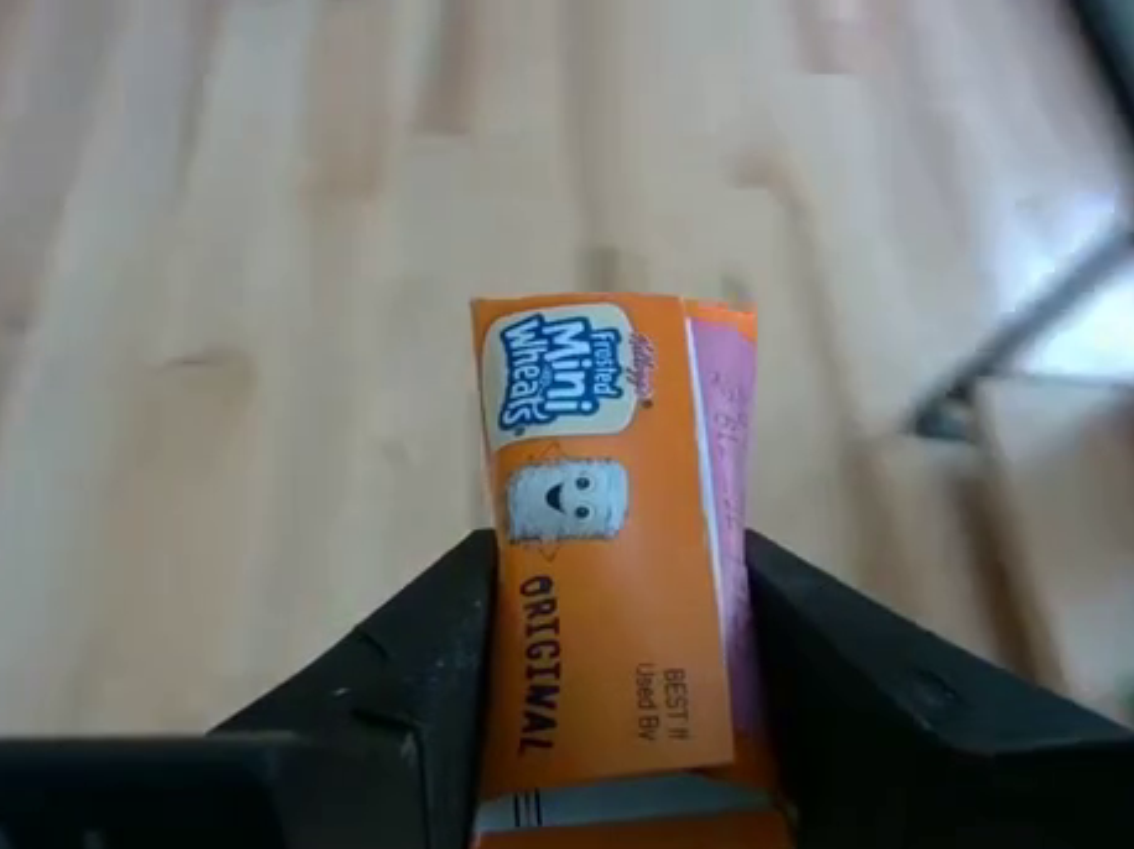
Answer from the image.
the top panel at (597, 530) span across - 2.3 centimeters
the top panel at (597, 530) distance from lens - 8.8 centimeters
